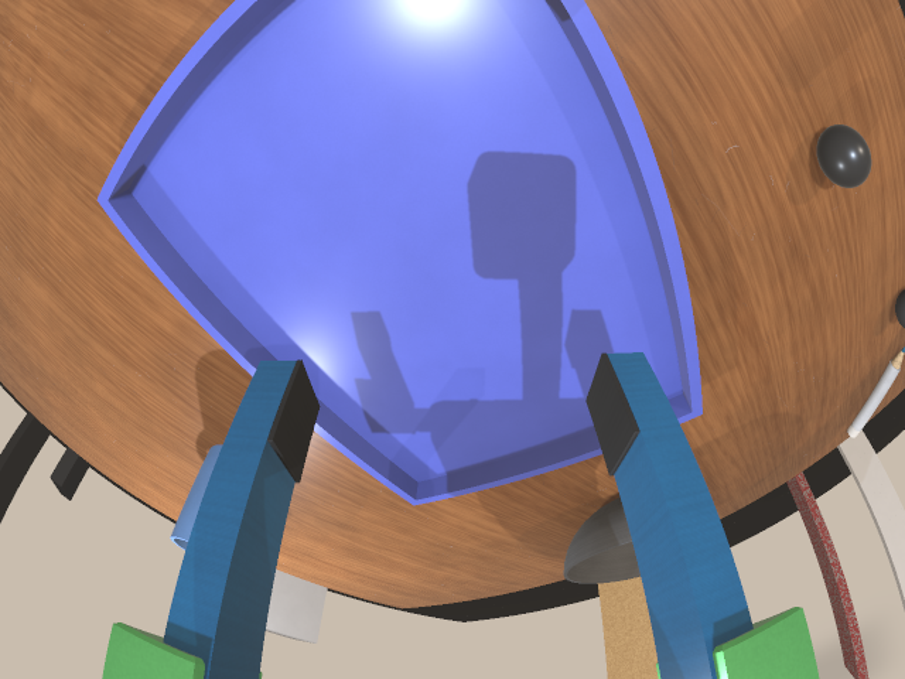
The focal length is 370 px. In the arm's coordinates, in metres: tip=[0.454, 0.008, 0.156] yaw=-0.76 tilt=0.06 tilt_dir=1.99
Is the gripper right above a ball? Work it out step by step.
Ball: pixel (830, 163)
Spot straight below the gripper: (459, 266)
Offset right in the image ≈ 0.165 m
Offset up in the image ≈ 0.074 m
Image right, in the arm's axes = (cos(yaw), sin(yaw)) = (cos(-0.76), sin(-0.76)) = (0.725, -0.689)
Image up, in the arm's axes = (-sin(yaw), cos(yaw)) = (0.689, 0.725)
Move = offset right * image right + offset up * image up = 0.165 * (0.725, -0.689) + 0.074 * (0.689, 0.725) = (0.171, -0.060) m
Target = tip + move = (0.454, 0.008) + (0.171, -0.060) = (0.625, -0.052) m
Distance to move = sqrt(0.171^2 + (-0.060)^2) = 0.181 m
Lined up (within 0.02 m)? 0.181 >= 0.02, so no
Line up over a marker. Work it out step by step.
Marker: pixel (864, 409)
Spot straight below the gripper: (459, 266)
Offset right in the image ≈ 0.426 m
Offset up in the image ≈ -0.123 m
Image right, in the arm's axes = (cos(yaw), sin(yaw)) = (cos(-0.76), sin(-0.76)) = (0.725, -0.689)
Image up, in the arm's axes = (-sin(yaw), cos(yaw)) = (0.689, 0.725)
Move = offset right * image right + offset up * image up = 0.426 * (0.725, -0.689) + (-0.123) * (0.689, 0.725) = (0.224, -0.383) m
Target = tip + move = (0.454, 0.008) + (0.224, -0.383) = (0.678, -0.375) m
Distance to move = sqrt(0.224^2 + (-0.383)^2) = 0.444 m
Lined up already (within 0.02 m)? 0.444 >= 0.02, so no
